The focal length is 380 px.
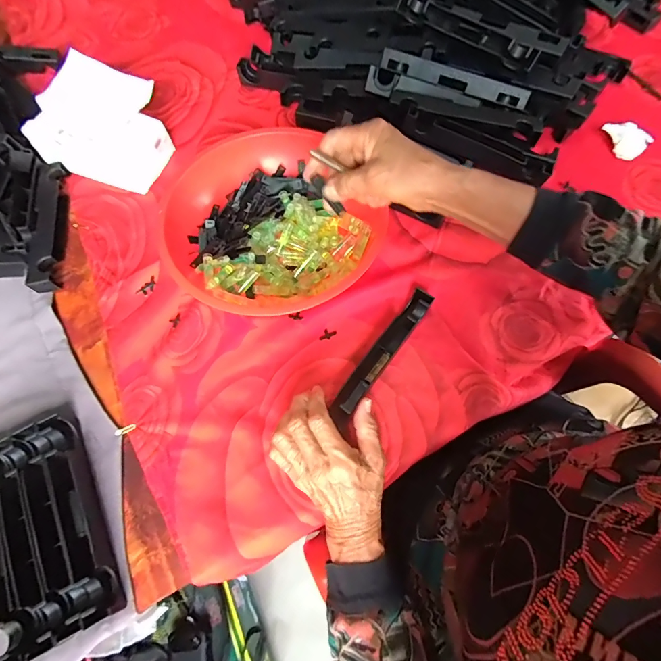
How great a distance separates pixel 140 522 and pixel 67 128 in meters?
0.494

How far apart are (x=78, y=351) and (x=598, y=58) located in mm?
871

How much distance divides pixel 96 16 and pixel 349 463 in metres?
0.924

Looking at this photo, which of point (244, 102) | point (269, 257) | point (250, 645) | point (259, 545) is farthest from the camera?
point (250, 645)

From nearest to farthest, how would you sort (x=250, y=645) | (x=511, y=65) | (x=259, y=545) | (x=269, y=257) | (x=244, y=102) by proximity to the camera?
(x=259, y=545)
(x=269, y=257)
(x=511, y=65)
(x=244, y=102)
(x=250, y=645)

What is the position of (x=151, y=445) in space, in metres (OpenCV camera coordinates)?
(-0.190, 0.122, 0.407)

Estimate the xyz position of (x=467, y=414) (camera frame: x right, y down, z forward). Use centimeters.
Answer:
(14.6, 9.0, 40.8)

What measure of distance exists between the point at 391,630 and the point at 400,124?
54.9 centimetres

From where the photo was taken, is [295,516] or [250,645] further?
[250,645]

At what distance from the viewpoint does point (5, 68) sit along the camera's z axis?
62.2cm

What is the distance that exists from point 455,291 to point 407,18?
396 mm

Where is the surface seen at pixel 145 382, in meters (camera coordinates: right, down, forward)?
(-0.207, 0.059, 0.430)

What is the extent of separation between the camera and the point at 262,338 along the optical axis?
0.449m

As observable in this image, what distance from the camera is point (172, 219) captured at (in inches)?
17.31

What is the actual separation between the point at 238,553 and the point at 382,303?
11.93 inches

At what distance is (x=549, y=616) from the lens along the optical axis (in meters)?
0.216

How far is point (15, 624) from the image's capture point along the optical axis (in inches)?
13.49

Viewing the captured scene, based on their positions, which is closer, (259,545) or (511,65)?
(259,545)

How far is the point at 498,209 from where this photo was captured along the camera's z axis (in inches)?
13.14

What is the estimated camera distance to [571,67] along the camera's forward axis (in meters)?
0.630

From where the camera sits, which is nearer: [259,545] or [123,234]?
[259,545]

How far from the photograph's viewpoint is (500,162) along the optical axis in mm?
492

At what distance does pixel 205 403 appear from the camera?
1.384ft
